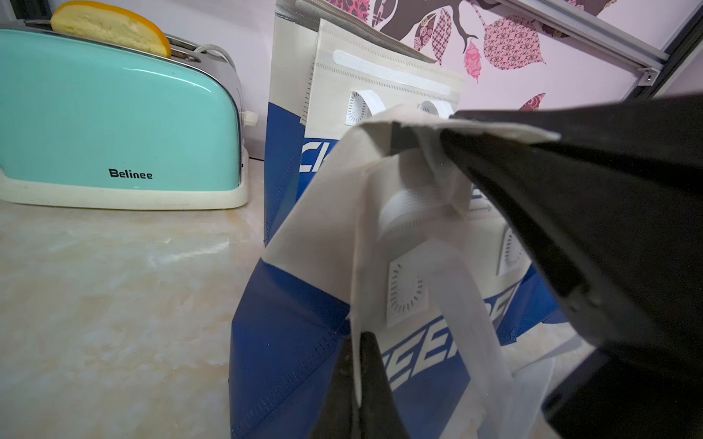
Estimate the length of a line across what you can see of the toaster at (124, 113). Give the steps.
Physical size ≈ 18.5 cm
Edges: (124, 47), (124, 208)
Apparent size = 208 − 47 = 161 px
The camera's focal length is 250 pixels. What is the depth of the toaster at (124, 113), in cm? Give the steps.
Distance from the camera = focal length × physical size / apparent size = 250 × 18.5 / 161 = 28.7 cm
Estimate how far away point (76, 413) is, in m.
0.188
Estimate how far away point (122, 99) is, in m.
0.272
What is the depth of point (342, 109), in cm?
22.0
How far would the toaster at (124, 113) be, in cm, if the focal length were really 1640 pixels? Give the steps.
Distance from the camera = focal length × physical size / apparent size = 1640 × 18.5 / 161 = 188.4 cm
